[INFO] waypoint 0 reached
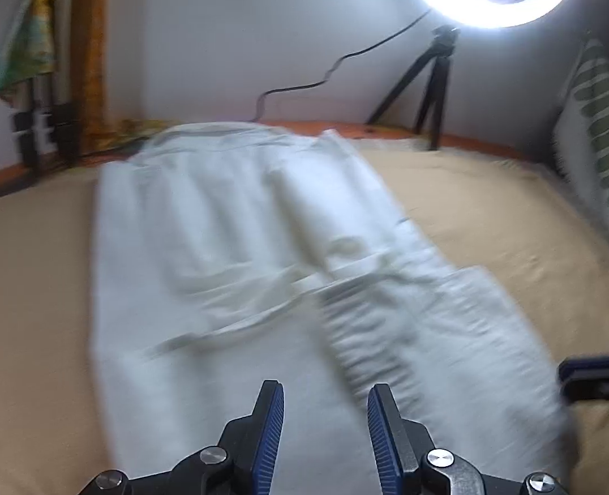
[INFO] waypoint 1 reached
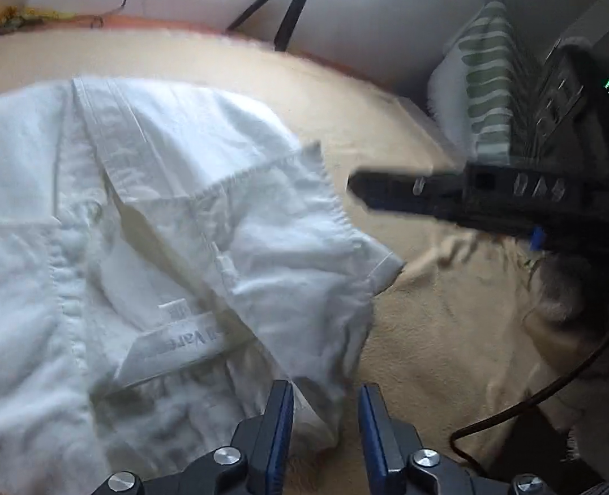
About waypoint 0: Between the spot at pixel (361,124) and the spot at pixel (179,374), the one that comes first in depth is the spot at pixel (179,374).
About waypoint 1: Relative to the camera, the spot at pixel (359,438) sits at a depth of 151 millimeters.
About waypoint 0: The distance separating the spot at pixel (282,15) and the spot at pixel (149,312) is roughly 371 millimeters.
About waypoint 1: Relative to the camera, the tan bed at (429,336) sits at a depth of 226 millimeters.
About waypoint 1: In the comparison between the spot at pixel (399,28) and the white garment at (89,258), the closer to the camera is the white garment at (89,258).
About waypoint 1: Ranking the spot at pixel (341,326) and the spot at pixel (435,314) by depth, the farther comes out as the spot at pixel (435,314).
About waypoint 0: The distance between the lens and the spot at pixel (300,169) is 323 millimeters.
